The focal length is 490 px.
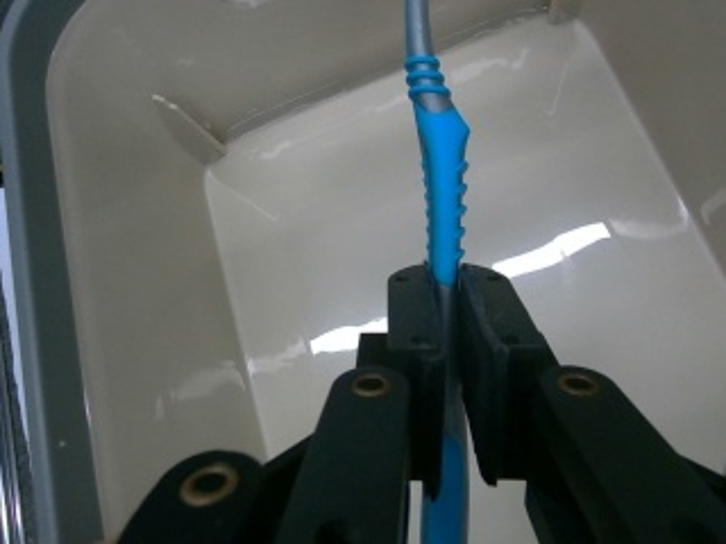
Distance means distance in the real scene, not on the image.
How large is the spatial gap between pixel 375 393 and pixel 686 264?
0.14m

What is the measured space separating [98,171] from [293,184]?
74 millimetres

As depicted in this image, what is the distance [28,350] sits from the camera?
0.12 meters

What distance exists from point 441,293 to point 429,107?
0.04m

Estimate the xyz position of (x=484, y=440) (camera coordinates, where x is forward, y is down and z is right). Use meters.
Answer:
(0.078, 0.027, 0.020)

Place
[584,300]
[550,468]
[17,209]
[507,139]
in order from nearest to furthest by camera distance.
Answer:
[550,468], [17,209], [584,300], [507,139]

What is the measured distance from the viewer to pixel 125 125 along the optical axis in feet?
0.57

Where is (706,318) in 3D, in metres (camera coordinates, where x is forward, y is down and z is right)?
(0.155, 0.016, 0.116)

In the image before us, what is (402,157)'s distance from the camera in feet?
0.65

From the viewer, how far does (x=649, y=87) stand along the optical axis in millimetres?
164

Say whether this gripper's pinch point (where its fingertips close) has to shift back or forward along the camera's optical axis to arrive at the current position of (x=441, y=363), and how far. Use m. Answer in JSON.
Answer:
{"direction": "back", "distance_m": 0.037}

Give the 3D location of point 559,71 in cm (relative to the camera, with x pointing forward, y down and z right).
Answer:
(18.9, -8.0, 7.8)

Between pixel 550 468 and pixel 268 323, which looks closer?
pixel 550 468

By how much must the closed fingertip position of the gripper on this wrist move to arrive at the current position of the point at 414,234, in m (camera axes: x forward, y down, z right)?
(0.076, -0.022, 0.001)

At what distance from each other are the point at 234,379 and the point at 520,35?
0.579 feet

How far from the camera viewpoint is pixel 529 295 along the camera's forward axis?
172 millimetres

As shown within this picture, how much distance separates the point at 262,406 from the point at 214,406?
0.087 feet

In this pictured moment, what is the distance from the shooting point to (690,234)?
0.16m

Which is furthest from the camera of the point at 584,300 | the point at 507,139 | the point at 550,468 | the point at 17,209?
the point at 507,139

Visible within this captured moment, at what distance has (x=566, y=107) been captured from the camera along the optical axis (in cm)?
18.5

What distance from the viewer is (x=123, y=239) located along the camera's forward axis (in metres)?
0.15

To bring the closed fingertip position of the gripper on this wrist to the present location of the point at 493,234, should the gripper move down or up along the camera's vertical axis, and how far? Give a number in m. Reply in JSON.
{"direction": "up", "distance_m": 0.022}

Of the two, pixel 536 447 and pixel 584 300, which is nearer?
pixel 536 447

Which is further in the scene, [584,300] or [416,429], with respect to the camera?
[584,300]

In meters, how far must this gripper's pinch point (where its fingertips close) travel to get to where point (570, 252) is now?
0.08

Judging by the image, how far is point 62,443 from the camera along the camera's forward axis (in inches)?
4.40

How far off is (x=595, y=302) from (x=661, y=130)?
2.58 inches
